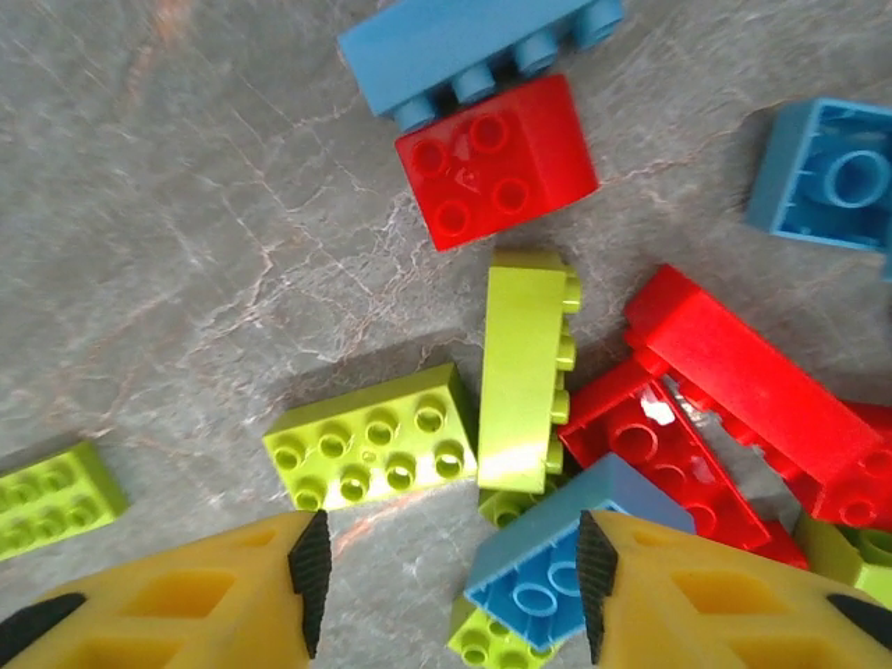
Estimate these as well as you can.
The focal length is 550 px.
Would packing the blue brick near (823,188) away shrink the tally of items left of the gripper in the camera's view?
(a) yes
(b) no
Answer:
b
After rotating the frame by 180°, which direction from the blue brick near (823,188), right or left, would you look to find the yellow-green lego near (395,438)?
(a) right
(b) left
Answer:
a
